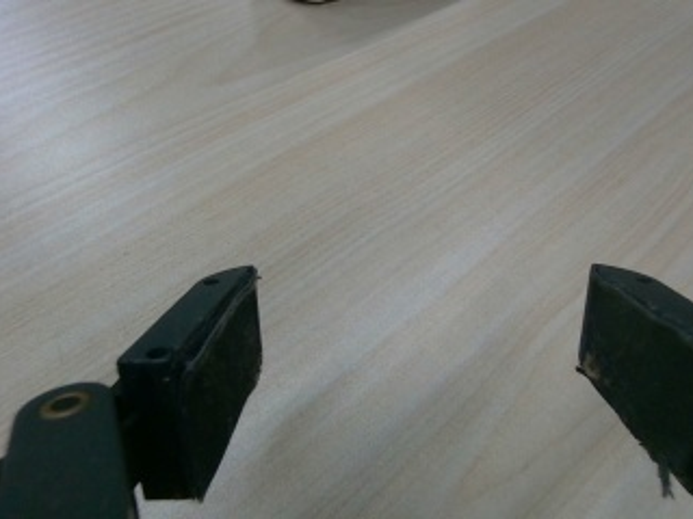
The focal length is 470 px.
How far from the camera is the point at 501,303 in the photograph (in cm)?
14.3

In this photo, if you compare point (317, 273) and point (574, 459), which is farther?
point (317, 273)

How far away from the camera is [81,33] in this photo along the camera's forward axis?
223 mm

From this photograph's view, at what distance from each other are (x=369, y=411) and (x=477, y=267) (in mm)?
59

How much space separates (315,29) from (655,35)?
0.574 ft

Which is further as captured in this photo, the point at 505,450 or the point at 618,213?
the point at 618,213

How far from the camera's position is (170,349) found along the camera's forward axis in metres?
0.070

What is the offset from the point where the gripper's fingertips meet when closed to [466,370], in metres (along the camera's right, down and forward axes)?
(0.015, 0.024, 0.018)

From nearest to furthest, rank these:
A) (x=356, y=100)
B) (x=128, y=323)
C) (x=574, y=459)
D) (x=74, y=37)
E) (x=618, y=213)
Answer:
(x=574, y=459), (x=128, y=323), (x=618, y=213), (x=356, y=100), (x=74, y=37)

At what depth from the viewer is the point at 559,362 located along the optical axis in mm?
132

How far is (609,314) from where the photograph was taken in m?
0.084

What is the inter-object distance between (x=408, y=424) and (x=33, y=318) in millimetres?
111

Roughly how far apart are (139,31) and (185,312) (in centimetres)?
19.7

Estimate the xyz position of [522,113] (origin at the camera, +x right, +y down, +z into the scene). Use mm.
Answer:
(75, -62, 194)

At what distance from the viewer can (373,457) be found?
118mm

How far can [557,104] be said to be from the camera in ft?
0.647

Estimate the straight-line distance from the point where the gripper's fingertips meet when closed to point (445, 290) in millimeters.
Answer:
35

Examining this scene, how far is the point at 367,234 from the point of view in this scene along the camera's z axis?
15.8 centimetres

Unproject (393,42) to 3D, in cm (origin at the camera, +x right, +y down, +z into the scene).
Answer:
(2.2, -10.4, 22.2)

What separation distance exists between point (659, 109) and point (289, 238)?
0.173 metres

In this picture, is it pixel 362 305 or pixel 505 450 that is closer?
pixel 505 450

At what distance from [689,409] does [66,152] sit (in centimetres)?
20.1

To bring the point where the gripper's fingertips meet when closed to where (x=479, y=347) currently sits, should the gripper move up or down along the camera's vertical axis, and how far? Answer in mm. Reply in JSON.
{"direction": "down", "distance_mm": 18}

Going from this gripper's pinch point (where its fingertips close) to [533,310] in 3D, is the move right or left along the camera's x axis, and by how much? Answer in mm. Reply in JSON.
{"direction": "right", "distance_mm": 39}

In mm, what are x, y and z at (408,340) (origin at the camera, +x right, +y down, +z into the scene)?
(18, 24, 136)

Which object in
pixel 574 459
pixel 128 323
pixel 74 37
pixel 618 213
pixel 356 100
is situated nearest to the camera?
pixel 574 459

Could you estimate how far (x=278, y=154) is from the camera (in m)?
0.180
